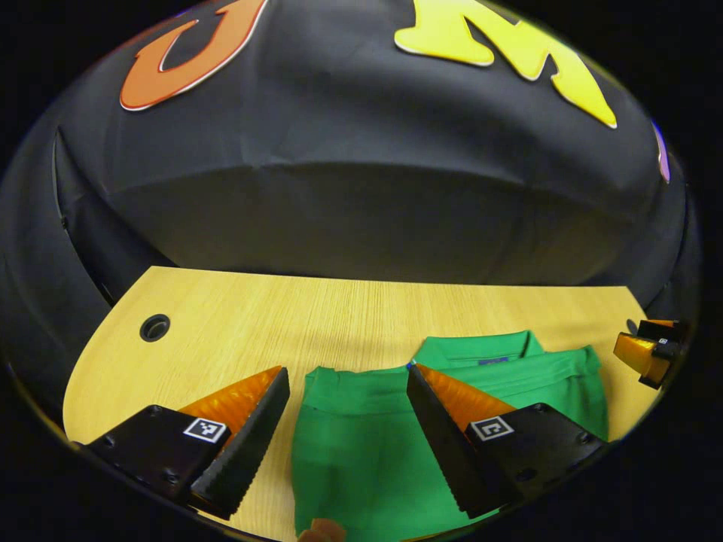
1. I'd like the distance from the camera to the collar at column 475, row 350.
22.6 cm
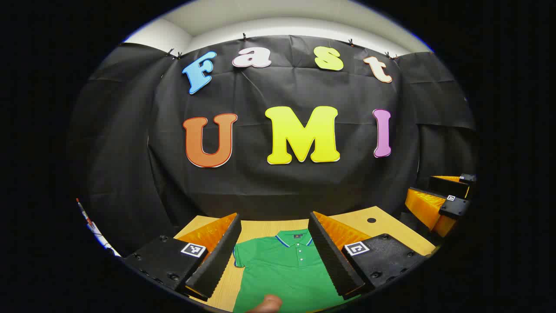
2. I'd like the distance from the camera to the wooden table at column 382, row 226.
43.5 cm
